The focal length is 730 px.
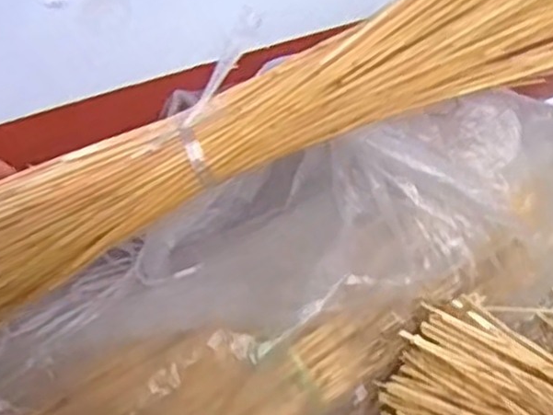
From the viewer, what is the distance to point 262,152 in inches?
23.02

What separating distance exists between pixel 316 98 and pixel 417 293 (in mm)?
245

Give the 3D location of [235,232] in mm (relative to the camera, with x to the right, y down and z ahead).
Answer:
(-41, 25, 757)

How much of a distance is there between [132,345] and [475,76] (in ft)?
1.24

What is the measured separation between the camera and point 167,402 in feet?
2.23

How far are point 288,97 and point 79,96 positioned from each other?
29.5 centimetres

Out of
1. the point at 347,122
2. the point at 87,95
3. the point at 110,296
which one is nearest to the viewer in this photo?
the point at 347,122

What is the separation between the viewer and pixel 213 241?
74.1cm

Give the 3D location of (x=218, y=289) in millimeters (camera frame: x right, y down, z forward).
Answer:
(-52, 74, 681)

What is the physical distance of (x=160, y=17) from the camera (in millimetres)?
762

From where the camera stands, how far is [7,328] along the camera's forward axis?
647mm

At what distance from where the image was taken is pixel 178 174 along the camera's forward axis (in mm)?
584

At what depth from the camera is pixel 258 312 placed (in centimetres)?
66.5

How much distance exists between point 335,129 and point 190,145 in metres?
0.11

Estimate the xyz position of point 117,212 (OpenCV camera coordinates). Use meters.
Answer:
(-0.122, 0.003, 0.585)

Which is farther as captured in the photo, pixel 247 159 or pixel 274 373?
pixel 274 373

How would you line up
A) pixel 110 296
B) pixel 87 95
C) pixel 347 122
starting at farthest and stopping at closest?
pixel 87 95
pixel 110 296
pixel 347 122

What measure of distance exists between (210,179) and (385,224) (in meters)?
0.21

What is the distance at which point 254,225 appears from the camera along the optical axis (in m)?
0.77

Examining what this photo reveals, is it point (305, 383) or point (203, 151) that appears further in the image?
point (305, 383)

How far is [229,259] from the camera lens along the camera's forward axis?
0.72 metres

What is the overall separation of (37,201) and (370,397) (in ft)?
1.21

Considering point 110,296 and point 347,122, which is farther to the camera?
point 110,296
